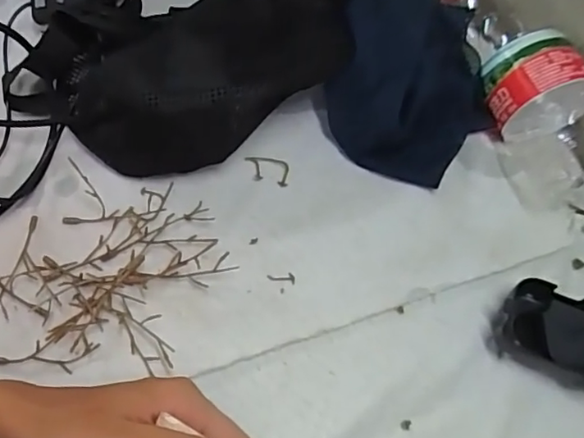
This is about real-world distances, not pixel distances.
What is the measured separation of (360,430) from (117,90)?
0.276 metres

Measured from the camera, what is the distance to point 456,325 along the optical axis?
0.394 meters

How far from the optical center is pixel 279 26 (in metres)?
0.420

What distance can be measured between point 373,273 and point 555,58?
0.183 m

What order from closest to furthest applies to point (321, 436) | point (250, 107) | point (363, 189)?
point (321, 436) → point (250, 107) → point (363, 189)

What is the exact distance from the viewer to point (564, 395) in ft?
1.257

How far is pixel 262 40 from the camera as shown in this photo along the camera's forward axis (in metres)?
0.402

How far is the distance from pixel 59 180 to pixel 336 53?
22.7cm

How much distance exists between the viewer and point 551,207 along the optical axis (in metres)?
0.439

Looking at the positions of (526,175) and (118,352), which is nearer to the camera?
(118,352)

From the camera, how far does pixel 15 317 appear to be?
356mm

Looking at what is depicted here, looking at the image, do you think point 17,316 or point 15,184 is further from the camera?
point 15,184

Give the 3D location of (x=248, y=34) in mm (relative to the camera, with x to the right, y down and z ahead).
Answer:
(-33, -129, 400)

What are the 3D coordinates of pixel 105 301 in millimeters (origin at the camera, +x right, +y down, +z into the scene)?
(-129, 57, 364)

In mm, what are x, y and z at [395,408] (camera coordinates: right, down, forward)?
(61, 119, 366)

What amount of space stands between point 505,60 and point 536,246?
130 millimetres

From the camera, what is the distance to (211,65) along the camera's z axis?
38.1 centimetres

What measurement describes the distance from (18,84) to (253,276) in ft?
0.881

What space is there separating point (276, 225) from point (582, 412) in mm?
216

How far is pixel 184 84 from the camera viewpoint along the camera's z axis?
0.372m

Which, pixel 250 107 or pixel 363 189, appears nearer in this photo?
pixel 250 107

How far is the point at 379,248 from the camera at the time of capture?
0.407 meters

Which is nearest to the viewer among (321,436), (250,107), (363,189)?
(321,436)
